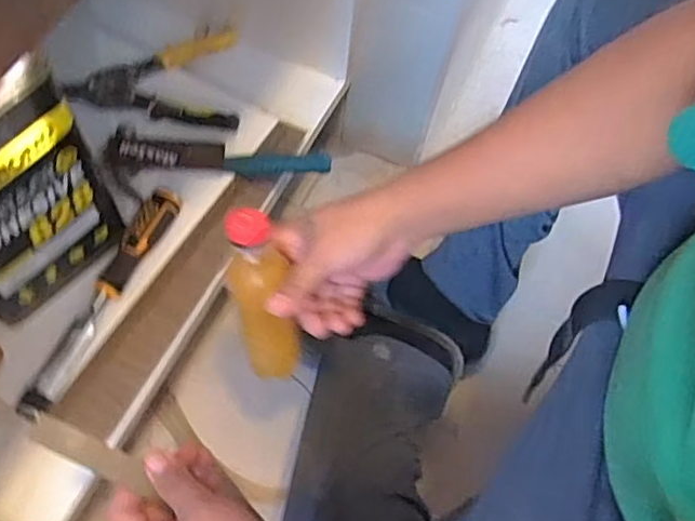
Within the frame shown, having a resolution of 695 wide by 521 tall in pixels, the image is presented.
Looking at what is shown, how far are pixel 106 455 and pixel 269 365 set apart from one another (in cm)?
19.2

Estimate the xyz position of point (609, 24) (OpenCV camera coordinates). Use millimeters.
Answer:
(232, -212, 614)

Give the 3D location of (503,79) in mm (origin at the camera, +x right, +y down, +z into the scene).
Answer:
(260, -308, 1137)

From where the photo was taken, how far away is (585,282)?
0.826 meters

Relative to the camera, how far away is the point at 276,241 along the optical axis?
51.5cm

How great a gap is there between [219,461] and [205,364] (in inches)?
4.74

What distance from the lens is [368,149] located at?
959 mm

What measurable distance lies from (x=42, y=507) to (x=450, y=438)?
0.471 metres

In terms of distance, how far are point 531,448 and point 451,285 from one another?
1.006ft

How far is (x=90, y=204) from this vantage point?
582mm

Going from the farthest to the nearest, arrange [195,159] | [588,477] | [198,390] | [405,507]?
[198,390]
[195,159]
[405,507]
[588,477]

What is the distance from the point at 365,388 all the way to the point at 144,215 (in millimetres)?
300

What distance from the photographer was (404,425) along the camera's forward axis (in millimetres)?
650

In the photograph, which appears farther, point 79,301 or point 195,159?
point 195,159

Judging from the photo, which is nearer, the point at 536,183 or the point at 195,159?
the point at 536,183

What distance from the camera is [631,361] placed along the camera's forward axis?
424 millimetres

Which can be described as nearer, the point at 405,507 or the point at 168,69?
the point at 405,507

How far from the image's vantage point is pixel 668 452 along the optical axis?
349mm

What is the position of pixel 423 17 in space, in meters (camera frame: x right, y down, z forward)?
(0.081, -0.272, 0.740)

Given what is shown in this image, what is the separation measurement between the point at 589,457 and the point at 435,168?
0.229 m

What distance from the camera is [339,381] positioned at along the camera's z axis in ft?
2.149

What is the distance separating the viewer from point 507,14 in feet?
3.496

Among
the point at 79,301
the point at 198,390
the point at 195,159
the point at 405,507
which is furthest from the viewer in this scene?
the point at 198,390
